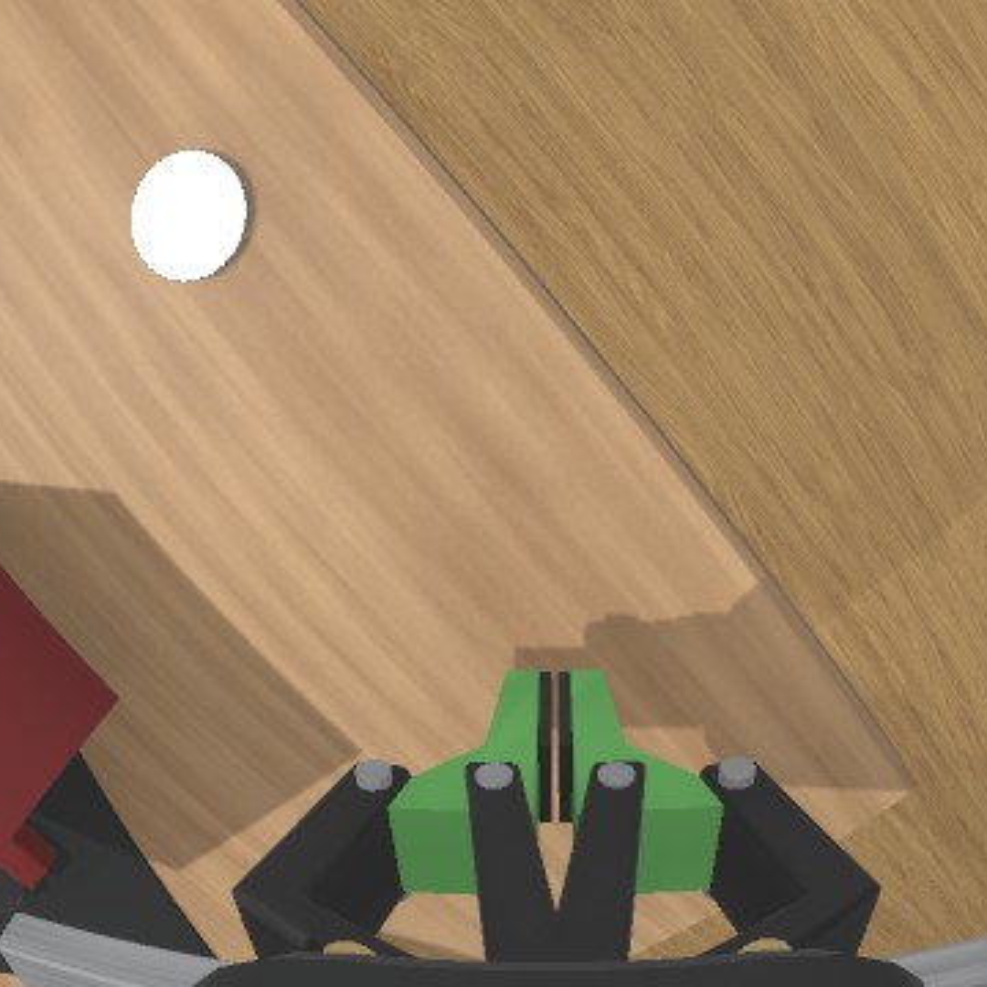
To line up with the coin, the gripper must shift left.
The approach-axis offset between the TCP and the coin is 1.6 cm.
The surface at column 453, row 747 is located 3.6 cm from the end effector's fingertips.
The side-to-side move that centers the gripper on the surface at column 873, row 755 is 6.9 cm right.
